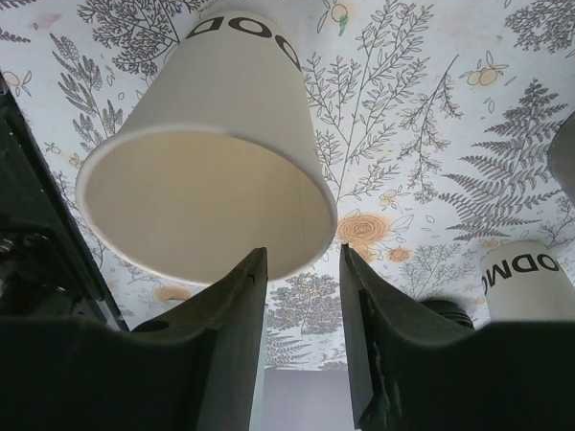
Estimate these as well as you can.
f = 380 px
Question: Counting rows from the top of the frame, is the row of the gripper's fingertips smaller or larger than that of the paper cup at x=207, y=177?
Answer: The row number is larger for the gripper's fingertips.

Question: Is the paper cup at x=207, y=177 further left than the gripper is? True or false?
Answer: true

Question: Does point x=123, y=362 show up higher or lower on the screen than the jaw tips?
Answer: Point x=123, y=362 is lower in the 2D image.

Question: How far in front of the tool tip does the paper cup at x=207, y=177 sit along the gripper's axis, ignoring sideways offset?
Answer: The fingertips would draw even with the paper cup at x=207, y=177 after a forward move of 4.6 centimetres.

